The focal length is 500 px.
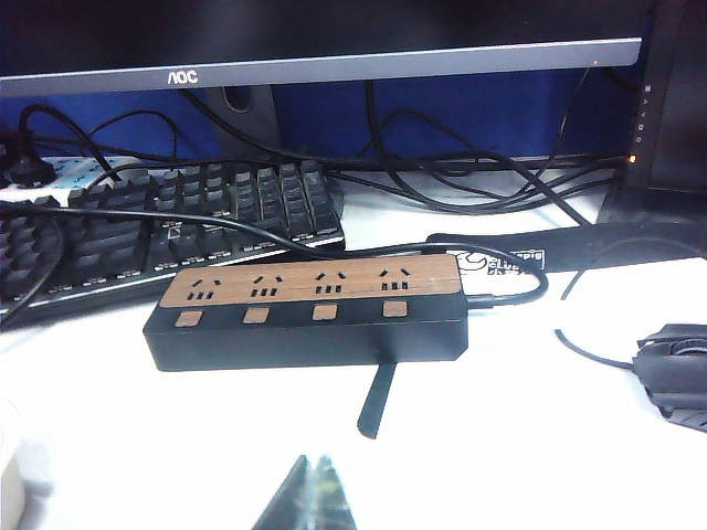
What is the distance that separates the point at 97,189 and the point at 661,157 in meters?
0.45

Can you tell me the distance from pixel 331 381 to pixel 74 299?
0.643ft

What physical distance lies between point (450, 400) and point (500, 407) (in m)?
0.03

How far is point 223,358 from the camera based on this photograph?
0.31 metres

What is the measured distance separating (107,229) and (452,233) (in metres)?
0.27

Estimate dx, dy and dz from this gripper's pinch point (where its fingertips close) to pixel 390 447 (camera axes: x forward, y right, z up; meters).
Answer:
(0.158, 0.024, -0.056)

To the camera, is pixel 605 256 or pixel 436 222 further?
pixel 436 222

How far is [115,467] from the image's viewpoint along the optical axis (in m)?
0.26

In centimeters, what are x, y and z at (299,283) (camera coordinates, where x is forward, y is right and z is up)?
(32.6, -3.9, -1.3)

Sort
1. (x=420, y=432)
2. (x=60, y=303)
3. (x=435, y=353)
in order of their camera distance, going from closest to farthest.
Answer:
(x=420, y=432) < (x=435, y=353) < (x=60, y=303)

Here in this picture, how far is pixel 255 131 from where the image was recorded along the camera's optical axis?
0.48 metres

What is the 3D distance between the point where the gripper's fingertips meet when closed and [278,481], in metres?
0.17

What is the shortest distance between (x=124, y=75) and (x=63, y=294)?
0.17m

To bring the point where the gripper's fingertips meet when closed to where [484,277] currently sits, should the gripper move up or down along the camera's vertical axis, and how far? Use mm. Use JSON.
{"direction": "up", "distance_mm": 27}

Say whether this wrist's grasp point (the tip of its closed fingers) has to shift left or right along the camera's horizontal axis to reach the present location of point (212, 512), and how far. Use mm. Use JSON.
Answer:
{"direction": "left", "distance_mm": 59}

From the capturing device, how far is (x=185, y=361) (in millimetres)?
309

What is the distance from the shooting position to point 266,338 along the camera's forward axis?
0.30 metres

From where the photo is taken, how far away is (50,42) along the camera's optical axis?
0.37 meters

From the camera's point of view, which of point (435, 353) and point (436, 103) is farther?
point (436, 103)

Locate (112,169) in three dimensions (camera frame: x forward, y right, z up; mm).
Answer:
(469, -230, 87)

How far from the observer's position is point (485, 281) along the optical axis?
1.184 feet

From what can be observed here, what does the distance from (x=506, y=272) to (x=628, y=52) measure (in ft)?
0.53

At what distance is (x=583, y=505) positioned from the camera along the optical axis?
0.721 ft

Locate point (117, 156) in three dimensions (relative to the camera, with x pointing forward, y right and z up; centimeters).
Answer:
(55.4, -26.6, 11.8)

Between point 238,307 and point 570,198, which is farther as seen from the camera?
point 570,198

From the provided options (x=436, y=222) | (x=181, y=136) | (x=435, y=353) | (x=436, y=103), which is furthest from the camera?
(x=181, y=136)

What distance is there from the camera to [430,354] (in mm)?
296
